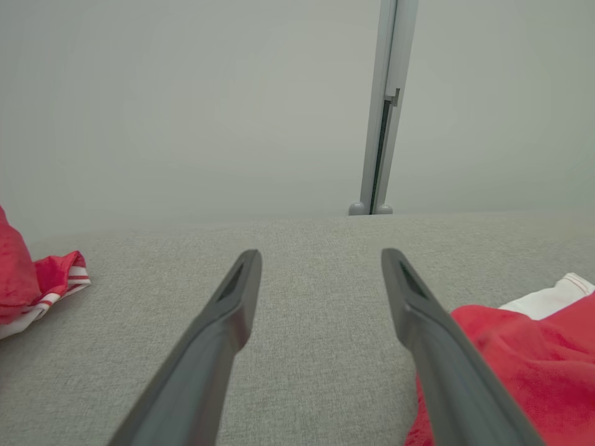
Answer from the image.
Query: From the camera, how far is the spot at pixel (188, 378)? Give it in centimetres.
Result: approx. 6.2 centimeters
Query: So how far away from us is the spot at pixel (297, 357) in this picture? Give it in centimetres.
Result: approx. 21.8 centimeters
Query: What is the distance between the camera and the spot at pixel (98, 223)? Give it in centimetres.
Result: approx. 74.1 centimeters
Query: camera to the spot at pixel (390, 373) distance pls
Give it in centimetres.
Result: approx. 20.2 centimeters
Query: Find which of the spot at pixel (266, 406) and the spot at pixel (551, 303) lies farther from the camera.
Result: the spot at pixel (551, 303)
Query: Could you tell me how far apart the spot at pixel (297, 357) and the spot at pixel (266, 406) really are? Give it in centimetres.
Result: approx. 4.0 centimeters
Query: The spot at pixel (365, 362) is how far from the camera? Give it in centimetres.
Result: approx. 21.1 centimeters
Query: The spot at pixel (98, 223) and the spot at pixel (365, 362): distance? Give it in centimetres.
Result: approx. 74.1 centimeters
